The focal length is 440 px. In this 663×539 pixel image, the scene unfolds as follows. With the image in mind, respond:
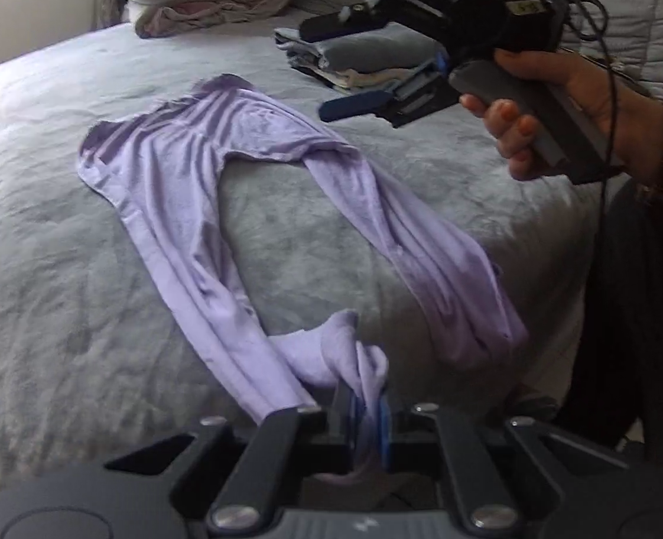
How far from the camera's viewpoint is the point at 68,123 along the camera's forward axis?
21.88 inches

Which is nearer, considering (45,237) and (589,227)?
(45,237)

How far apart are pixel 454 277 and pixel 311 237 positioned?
0.364 ft

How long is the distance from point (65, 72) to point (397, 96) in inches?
36.81

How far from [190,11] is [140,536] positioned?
1.340m

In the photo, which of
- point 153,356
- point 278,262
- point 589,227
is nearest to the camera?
point 153,356

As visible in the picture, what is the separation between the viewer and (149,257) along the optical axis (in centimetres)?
31.0

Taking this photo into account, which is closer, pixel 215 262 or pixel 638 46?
pixel 215 262

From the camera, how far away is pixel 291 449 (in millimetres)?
83

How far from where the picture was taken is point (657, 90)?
579 millimetres

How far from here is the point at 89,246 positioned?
1.061 feet

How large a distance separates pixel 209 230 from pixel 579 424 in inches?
18.66

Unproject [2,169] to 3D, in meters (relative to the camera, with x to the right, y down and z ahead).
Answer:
(-0.433, -0.132, 0.450)

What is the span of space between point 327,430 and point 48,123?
703 mm

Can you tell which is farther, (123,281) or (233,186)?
(233,186)

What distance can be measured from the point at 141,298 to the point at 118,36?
1.278m

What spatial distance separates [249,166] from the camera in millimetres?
422

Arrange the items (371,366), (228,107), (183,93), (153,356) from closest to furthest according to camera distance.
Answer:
(371,366), (153,356), (228,107), (183,93)

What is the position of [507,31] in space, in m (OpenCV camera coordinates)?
(0.112, -0.158, 0.243)

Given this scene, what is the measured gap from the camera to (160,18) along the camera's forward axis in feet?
3.392

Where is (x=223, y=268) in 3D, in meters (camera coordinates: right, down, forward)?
(-0.075, -0.001, 0.301)

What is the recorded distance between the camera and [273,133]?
0.481 meters

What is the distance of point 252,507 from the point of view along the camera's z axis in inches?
2.41
